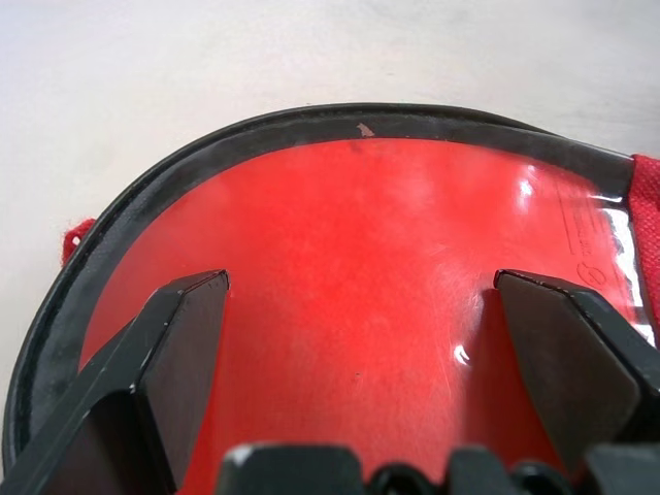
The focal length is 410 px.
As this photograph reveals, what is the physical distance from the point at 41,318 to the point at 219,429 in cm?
5.1

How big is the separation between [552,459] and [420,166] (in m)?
0.09

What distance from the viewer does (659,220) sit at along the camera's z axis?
4.66 inches

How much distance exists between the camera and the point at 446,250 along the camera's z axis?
0.376 ft

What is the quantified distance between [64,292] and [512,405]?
11.3 cm

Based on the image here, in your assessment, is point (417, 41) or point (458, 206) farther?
point (417, 41)

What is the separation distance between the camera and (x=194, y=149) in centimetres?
13.5

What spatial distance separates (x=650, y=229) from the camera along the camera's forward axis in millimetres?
118

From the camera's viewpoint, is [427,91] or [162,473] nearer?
[162,473]

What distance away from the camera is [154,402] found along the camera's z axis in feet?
0.20

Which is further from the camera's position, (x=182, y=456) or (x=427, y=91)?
(x=427, y=91)

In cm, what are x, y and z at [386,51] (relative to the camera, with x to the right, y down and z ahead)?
(2.8, -10.0, 20.2)

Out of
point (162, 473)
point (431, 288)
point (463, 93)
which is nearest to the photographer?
point (162, 473)

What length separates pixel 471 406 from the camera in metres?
0.09

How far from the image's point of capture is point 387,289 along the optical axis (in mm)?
108

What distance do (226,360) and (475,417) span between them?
0.06m

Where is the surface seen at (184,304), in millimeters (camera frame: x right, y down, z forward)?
(-26, 10, 74)

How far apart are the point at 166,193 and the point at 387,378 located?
8.5cm

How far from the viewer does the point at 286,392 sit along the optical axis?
9.4 cm

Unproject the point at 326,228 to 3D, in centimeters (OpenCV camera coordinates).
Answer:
(-0.1, -0.6, 11.9)

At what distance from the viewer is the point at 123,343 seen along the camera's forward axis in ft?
0.21

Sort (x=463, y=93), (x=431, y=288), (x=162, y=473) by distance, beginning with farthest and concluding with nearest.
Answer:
(x=463, y=93) > (x=431, y=288) > (x=162, y=473)

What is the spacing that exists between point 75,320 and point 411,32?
8.07 inches
